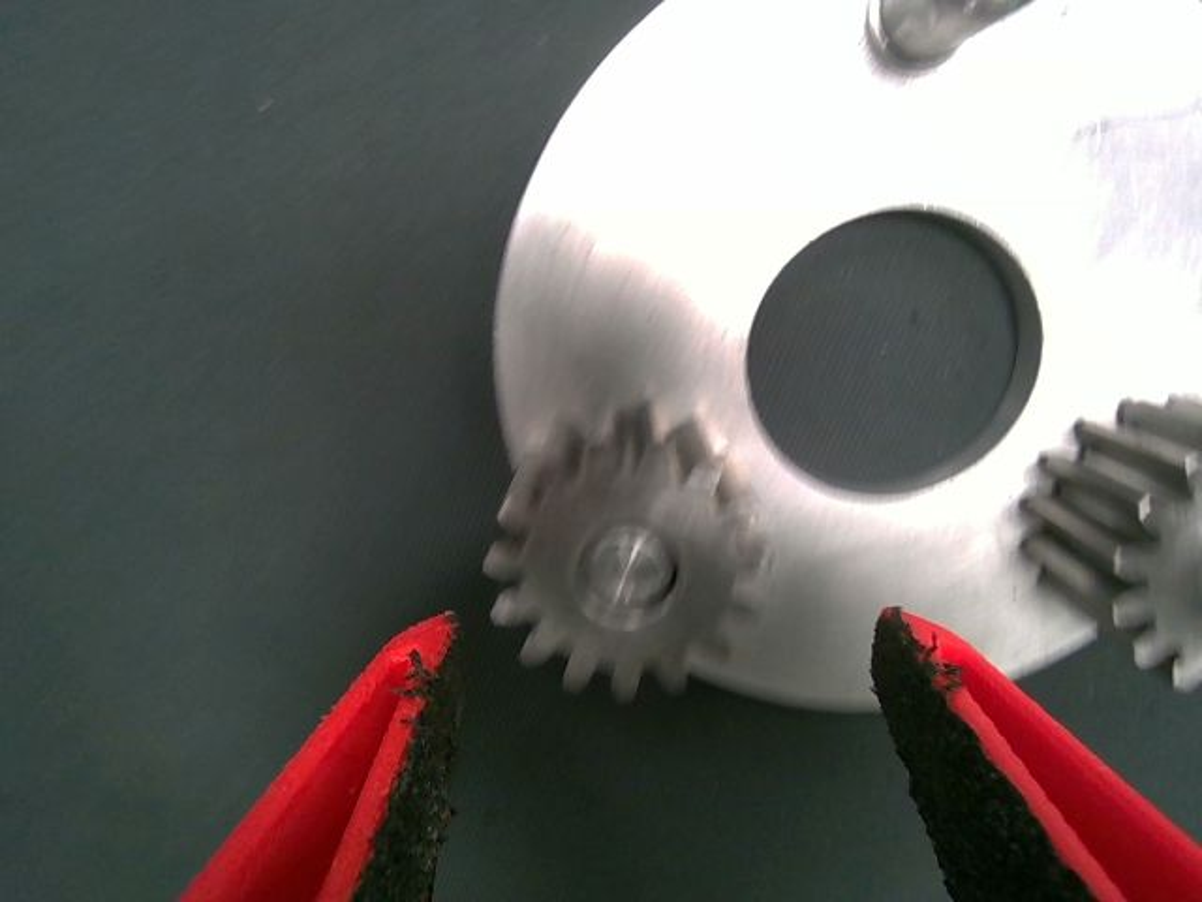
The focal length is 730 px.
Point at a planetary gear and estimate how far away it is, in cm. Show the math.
Pixel: (628, 559)
Edge pixels: (500, 516), (753, 590)
Size in the image = sqrt((753 - 500)**2 + (590 - 516)**2) = 264 px
Actual size ~ 3.9 cm
Distance = focal length * actual size / size in the image = 730 * 3.9 / 264 = 10.8 cm
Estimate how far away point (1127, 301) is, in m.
0.115
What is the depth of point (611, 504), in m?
0.103
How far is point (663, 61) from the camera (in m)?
0.104
